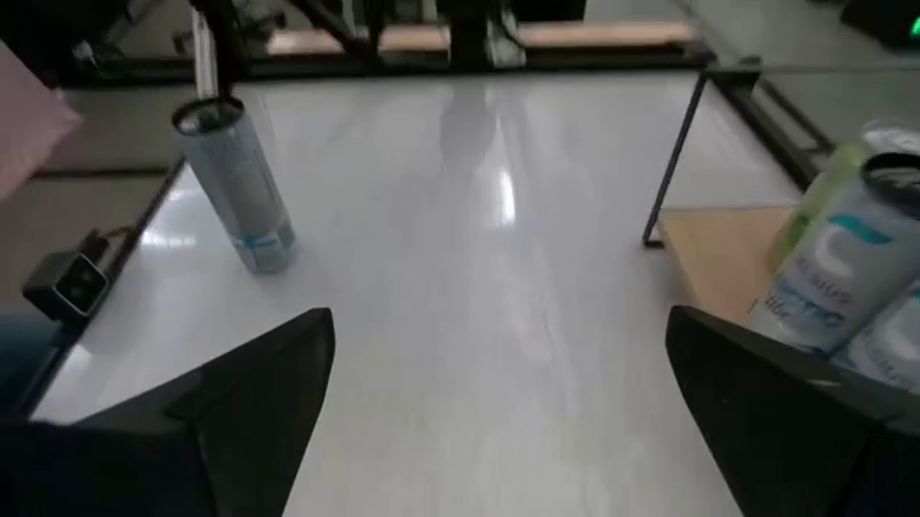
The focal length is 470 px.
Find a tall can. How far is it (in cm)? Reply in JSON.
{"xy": [212, 122], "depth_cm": 36.1}
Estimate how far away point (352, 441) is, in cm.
34.2
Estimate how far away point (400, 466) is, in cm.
33.1
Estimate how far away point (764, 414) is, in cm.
7.9
